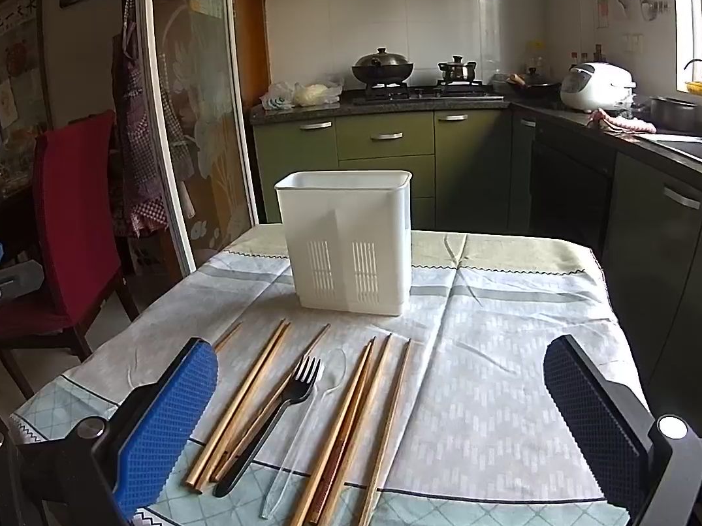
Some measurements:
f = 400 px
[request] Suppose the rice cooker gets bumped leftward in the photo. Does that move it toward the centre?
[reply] yes
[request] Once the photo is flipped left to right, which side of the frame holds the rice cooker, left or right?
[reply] left
